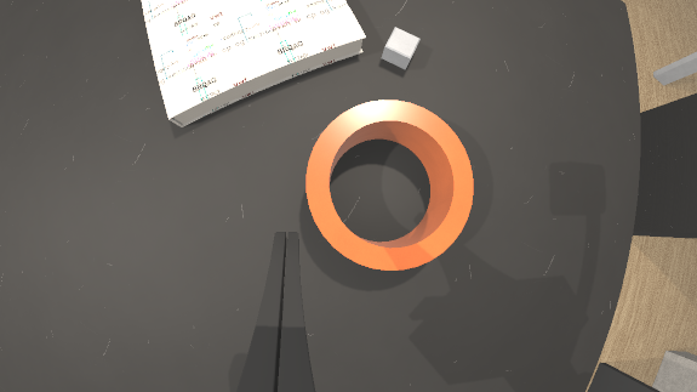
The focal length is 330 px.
Which side would I find the book on relative to my fingers, left or right?
left

If the gripper moves 0.08 m in the direction it points, is it still short of the block, or not?
yes

Does the block appear on the right-hand side relative to the gripper?
yes

The gripper must shift which way to line up with the roll of tape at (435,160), left or right?
right

Determine whether the point at (327,46) is within 0.3 m of the end-effector fingertips.
yes

Robot, how far are your fingertips from the point at (166,119) in meters?
0.179

Report the distance the roll of tape lies ahead of the fingertips along the gripper's heading. Use meters.
0.083

